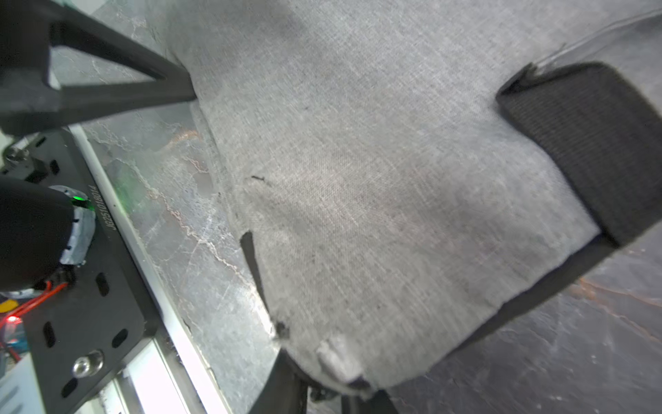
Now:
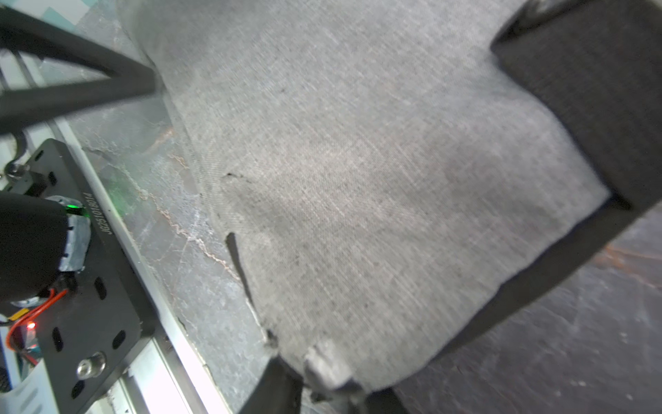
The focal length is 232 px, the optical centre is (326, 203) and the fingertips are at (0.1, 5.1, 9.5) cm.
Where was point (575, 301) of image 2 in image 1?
[555, 325]
